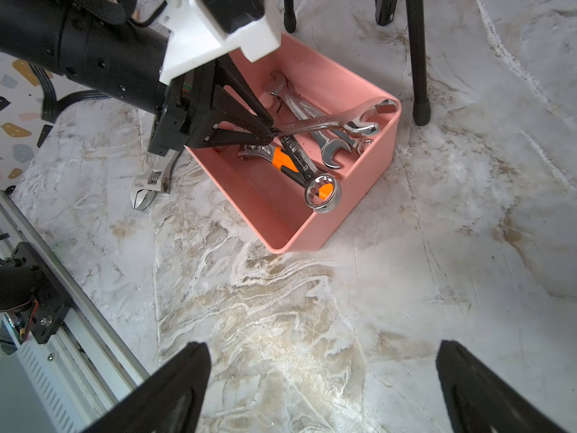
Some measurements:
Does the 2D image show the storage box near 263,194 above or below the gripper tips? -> above
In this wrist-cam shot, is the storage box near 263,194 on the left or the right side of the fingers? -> left
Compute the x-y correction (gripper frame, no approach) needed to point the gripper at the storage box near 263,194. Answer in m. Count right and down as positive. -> [-0.081, 0.029]
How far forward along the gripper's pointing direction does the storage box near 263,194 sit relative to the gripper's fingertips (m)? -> 0.226
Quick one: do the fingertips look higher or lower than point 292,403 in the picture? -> higher
